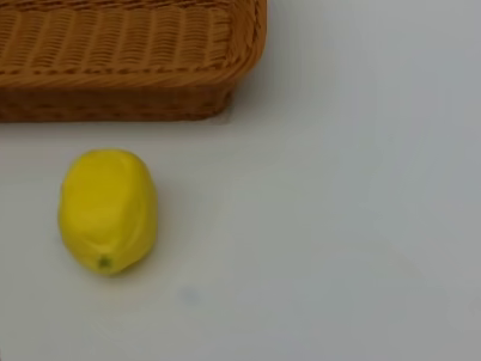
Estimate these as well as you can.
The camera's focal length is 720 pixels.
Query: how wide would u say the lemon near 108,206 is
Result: 2.3 inches
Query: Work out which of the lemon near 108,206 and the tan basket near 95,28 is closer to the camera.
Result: The lemon
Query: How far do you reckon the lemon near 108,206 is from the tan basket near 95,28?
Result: 10.0 inches
